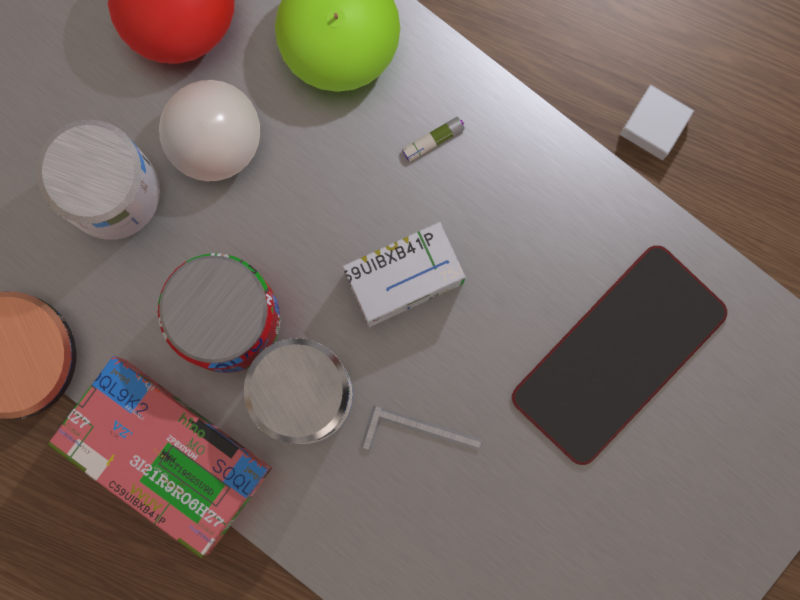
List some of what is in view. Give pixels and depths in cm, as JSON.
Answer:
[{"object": "can", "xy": [298, 391], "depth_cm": 144.5}, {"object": "box", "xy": [160, 456], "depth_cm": 149.0}]

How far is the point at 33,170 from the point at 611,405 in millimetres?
424

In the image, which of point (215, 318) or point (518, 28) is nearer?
point (215, 318)

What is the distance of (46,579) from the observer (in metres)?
1.56

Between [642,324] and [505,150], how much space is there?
15.1 cm

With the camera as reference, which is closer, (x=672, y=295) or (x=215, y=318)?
(x=215, y=318)

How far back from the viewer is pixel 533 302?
157.0 cm

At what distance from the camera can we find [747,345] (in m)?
1.57

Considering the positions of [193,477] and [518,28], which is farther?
[518,28]

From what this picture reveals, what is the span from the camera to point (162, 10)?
4.941 ft

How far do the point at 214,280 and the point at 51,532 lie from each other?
23.6 cm

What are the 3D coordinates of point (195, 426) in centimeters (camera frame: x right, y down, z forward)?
(-13.2, 8.2, 149.1)

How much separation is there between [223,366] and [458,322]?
18.5 centimetres

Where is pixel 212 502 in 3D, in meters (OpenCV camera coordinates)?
(-0.121, 0.130, 1.488)

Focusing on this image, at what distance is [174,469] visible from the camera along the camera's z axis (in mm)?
1489

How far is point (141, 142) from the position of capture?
62.09 inches

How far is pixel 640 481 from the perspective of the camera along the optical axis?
1.56 m

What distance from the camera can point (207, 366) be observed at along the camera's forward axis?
146.7 centimetres
